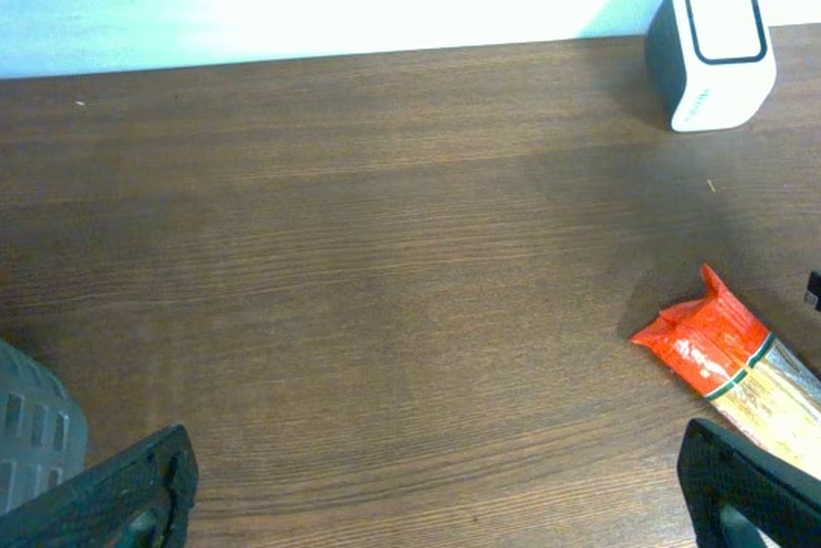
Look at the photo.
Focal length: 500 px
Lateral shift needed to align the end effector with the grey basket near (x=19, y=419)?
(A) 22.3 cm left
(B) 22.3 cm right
A
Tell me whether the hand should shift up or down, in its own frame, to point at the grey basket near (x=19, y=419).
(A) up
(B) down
B
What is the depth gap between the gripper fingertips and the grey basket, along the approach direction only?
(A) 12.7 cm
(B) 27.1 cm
A
